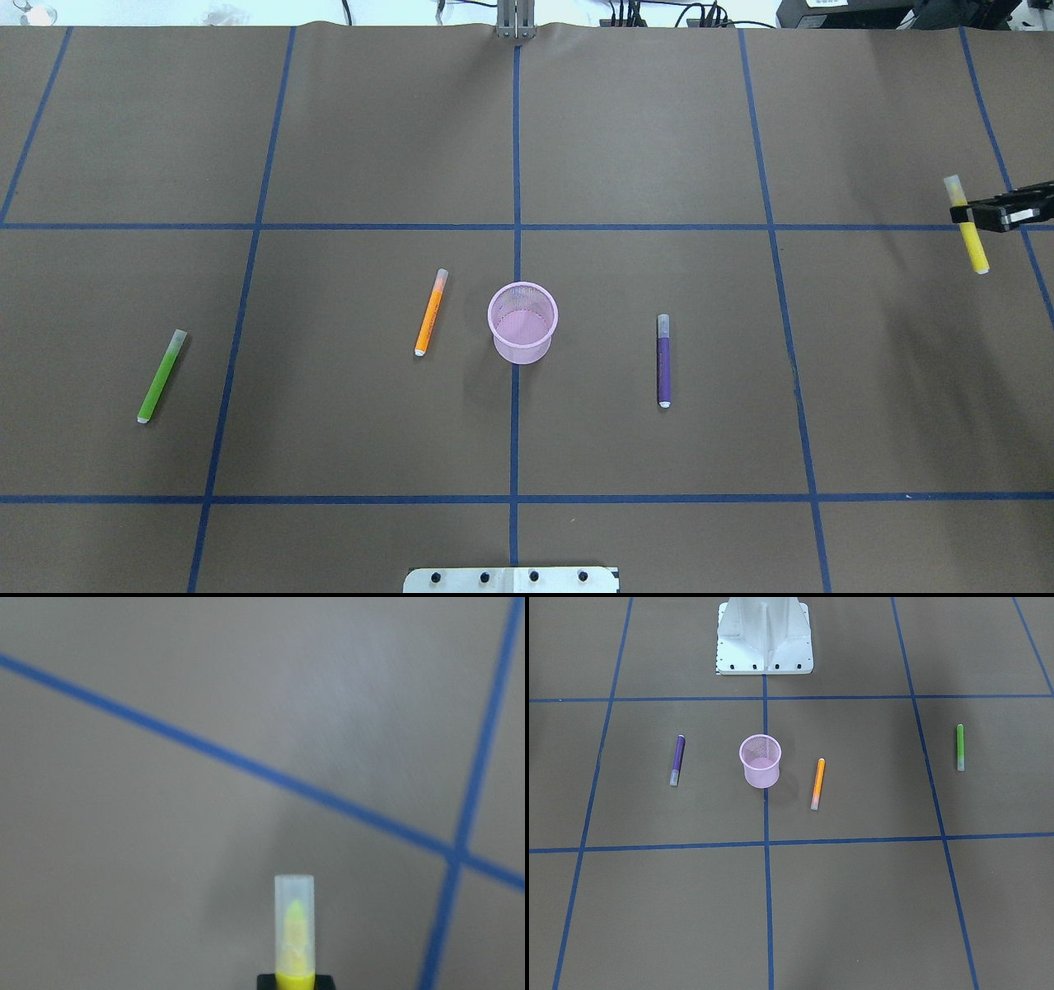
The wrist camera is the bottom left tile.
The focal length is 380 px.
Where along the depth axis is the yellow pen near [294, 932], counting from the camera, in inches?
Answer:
5.9
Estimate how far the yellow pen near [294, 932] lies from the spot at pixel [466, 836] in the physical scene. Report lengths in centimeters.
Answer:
19.5
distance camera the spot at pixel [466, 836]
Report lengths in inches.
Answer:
11.2
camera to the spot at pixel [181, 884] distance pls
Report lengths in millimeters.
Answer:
280
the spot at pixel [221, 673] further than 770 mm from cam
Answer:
no
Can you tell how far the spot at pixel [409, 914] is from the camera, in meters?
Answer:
0.268
